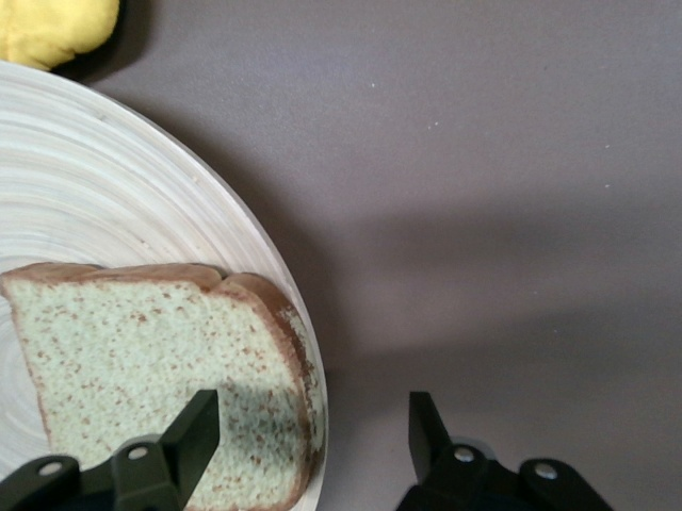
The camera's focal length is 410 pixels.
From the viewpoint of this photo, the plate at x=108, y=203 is 7.0 inches away.
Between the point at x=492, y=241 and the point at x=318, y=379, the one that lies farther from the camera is the point at x=492, y=241.
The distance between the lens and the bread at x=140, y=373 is 6.7 inches.
